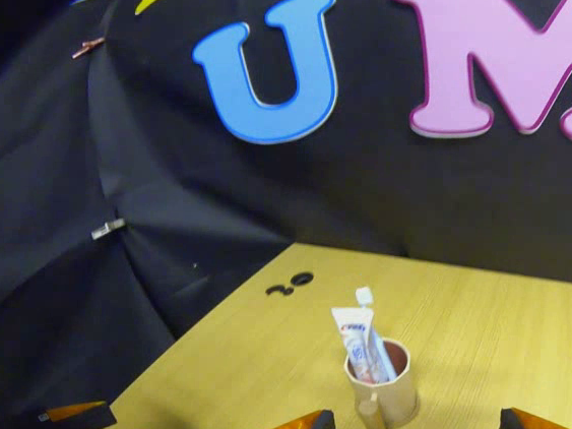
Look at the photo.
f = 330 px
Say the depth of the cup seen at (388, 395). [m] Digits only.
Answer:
0.285
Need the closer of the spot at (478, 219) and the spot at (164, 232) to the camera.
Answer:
spot at (478, 219)
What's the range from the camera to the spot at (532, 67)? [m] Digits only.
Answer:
0.276
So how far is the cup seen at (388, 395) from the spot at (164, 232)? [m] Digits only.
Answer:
0.788
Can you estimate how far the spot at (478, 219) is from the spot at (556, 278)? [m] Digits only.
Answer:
0.204
